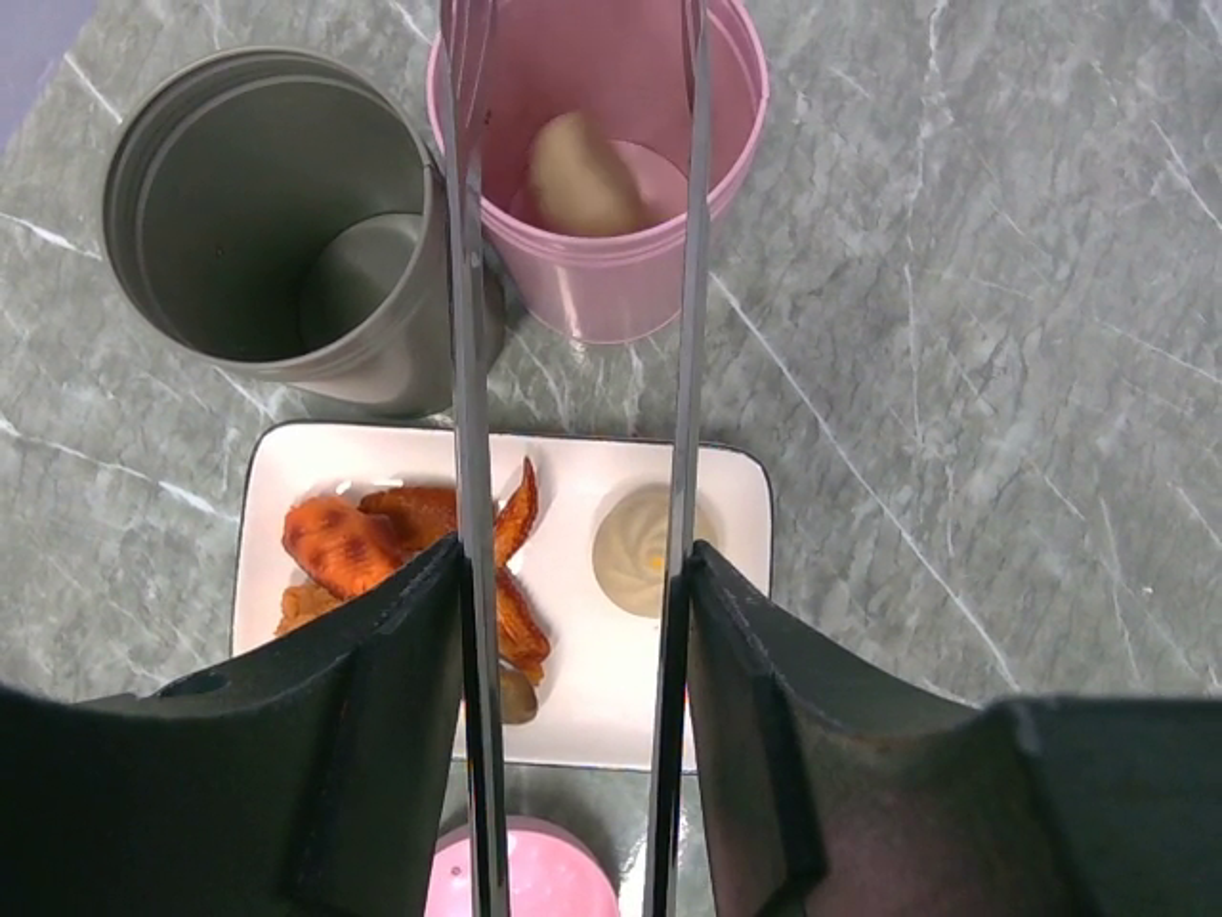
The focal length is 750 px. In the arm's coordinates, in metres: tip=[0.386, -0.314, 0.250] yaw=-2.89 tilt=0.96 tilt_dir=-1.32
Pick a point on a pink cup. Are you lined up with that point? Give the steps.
Pink cup: pixel (554, 287)
Going straight down, the gripper lands at: (601, 535)
Error right in the image ≈ -0.018 m
Error up in the image ≈ 0.095 m
Image right, in the arm's axes = (cos(yaw), sin(yaw)) = (cos(-2.89), sin(-2.89)) = (-0.969, -0.249)
Image up, in the arm's axes = (-sin(yaw), cos(yaw)) = (0.249, -0.969)
Move = error right × image right + error up × image up = -0.018 × (-0.969, -0.249) + 0.095 × (0.249, -0.969) = (0.041, -0.088) m
Goal = tip + move = (0.386, -0.314) + (0.041, -0.088) = (0.427, -0.402) m
Distance to move = √(0.041² + (-0.088)²) = 0.097 m
Lined up (within 0.02 m)? 0.097 ≥ 0.02, so no
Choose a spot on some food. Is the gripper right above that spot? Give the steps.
Food: pixel (382, 545)
Going straight down, the gripper lands at: (601, 535)
Error right in the image ≈ -0.099 m
Error up in the image ≈ -0.006 m
Image right, in the arm's axes = (cos(yaw), sin(yaw)) = (cos(-2.89), sin(-2.89)) = (-0.969, -0.249)
Image up, in the arm's axes = (-sin(yaw), cos(yaw)) = (0.249, -0.969)
Move = error right × image right + error up × image up = -0.099 × (-0.969, -0.249) + (-0.006) × (0.249, -0.969) = (0.094, 0.030) m
Goal = tip + move = (0.386, -0.314) + (0.094, 0.030) = (0.480, -0.284) m
Distance to move = √(0.094² + 0.030²) = 0.099 m
Lined up (within 0.02 m)? 0.099 ≥ 0.02, so no
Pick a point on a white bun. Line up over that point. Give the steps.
White bun: pixel (646, 545)
Going straight down, the gripper lands at: (601, 535)
Error right in the image ≈ 0.020 m
Error up in the image ≈ -0.004 m
Image right, in the arm's axes = (cos(yaw), sin(yaw)) = (cos(-2.89), sin(-2.89)) = (-0.969, -0.249)
Image up, in the arm's axes = (-sin(yaw), cos(yaw)) = (0.249, -0.969)
Move = error right × image right + error up × image up = 0.020 × (-0.969, -0.249) + (-0.004) × (0.249, -0.969) = (-0.020, -0.001) m
Goal = tip + move = (0.386, -0.314) + (-0.020, -0.001) = (0.366, -0.315) m
Distance to move = √((-0.020)² + (-0.001)²) = 0.02002 m
Already lined up (within 0.02 m)? 0.02002 ≥ 0.02, so no
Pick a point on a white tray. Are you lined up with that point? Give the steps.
White tray: pixel (573, 679)
Going straight down, the gripper lands at: (601, 535)
Error right in the image ≈ -0.014 m
Error up in the image ≈ -0.072 m
Image right, in the arm's axes = (cos(yaw), sin(yaw)) = (cos(-2.89), sin(-2.89)) = (-0.969, -0.249)
Image up, in the arm's axes = (-sin(yaw), cos(yaw)) = (0.249, -0.969)
Move = error right × image right + error up × image up = -0.014 × (-0.969, -0.249) + (-0.072) × (0.249, -0.969) = (-0.004, 0.073) m
Goal = tip + move = (0.386, -0.314) + (-0.004, 0.073) = (0.382, -0.241) m
Distance to move = √((-0.004)² + 0.073²) = 0.073 m
Lined up (within 0.02 m)? 0.073 ≥ 0.02, so no
